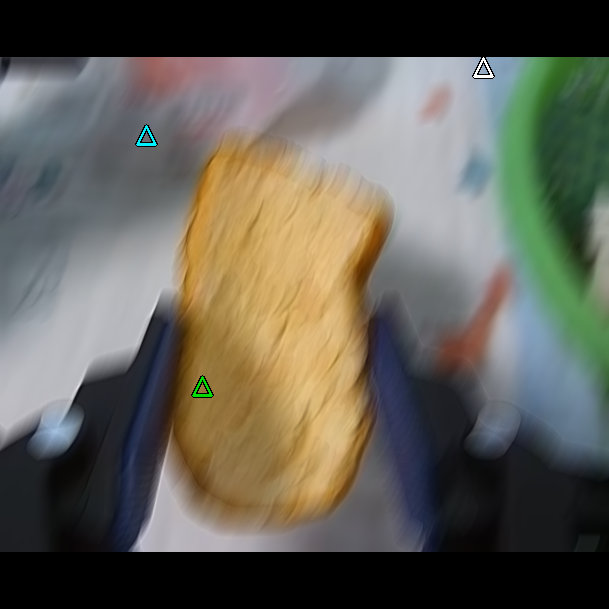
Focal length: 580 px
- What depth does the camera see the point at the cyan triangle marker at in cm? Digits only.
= 25.0
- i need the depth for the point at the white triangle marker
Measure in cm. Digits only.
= 25.6
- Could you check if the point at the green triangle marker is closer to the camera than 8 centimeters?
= No
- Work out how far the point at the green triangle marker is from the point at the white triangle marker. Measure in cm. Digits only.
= 21.9
